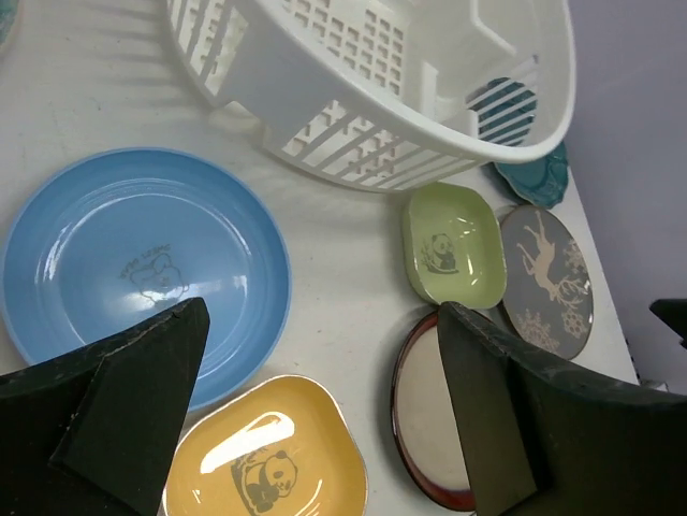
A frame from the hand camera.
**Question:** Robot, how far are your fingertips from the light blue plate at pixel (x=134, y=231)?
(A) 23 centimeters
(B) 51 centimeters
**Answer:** (A)

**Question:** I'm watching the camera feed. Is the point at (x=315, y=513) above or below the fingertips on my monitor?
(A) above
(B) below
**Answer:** (B)

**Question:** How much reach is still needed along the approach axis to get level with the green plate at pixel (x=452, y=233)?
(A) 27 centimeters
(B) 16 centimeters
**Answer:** (A)

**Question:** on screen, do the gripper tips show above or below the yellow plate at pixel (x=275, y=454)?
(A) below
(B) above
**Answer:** (B)

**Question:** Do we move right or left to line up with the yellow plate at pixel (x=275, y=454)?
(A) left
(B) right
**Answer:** (A)

